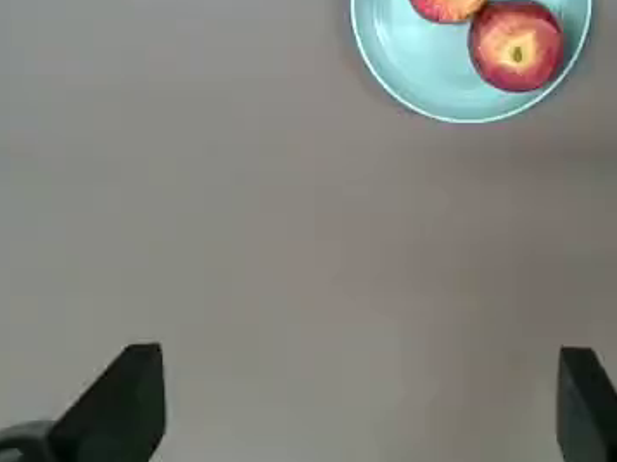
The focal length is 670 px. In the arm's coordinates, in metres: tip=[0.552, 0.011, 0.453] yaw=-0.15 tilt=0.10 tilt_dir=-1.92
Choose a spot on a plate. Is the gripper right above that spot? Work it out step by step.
Plate: at (393, 70)
Spot straight below the gripper: (410, 83)
Error right in the image ~ -0.015 m
Error up in the image ~ 0.012 m
Image right, in the arm's axes = (cos(yaw), sin(yaw)) = (cos(-0.15), sin(-0.15)) = (0.989, -0.149)
Image up, in the arm's axes = (-sin(yaw), cos(yaw)) = (0.149, 0.989)
Move = error right * image right + error up * image up = -0.015 * (0.989, -0.149) + 0.012 * (0.149, 0.989) = (-0.013, 0.014) m
Target = tip + move = (0.552, 0.011) + (-0.013, 0.014) = (0.539, 0.025) m
Distance to move = sqrt((-0.013)**2 + 0.014**2) = 0.019 m
Lined up (within 0.02 m)? 0.019 < 0.02, so yes
